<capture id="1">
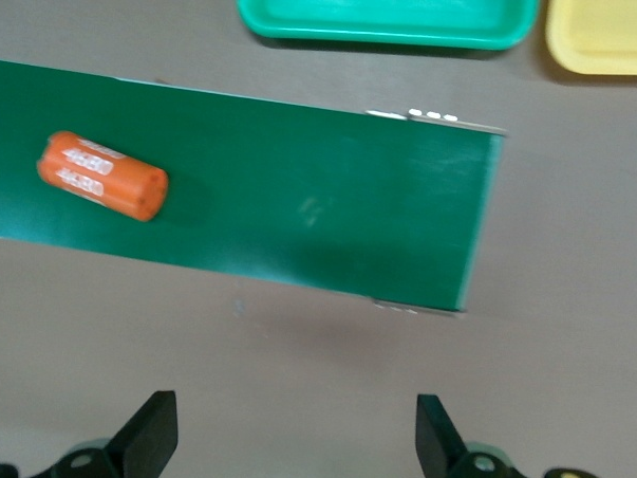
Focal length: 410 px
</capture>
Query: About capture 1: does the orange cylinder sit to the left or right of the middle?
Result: left
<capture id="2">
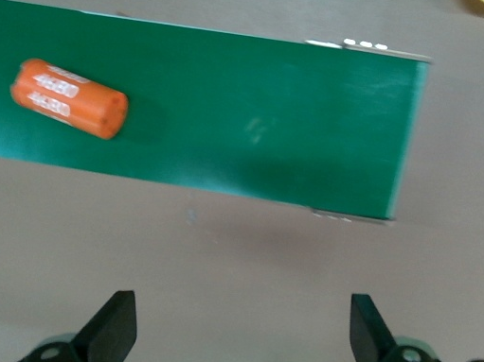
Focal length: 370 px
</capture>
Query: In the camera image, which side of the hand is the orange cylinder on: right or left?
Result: left
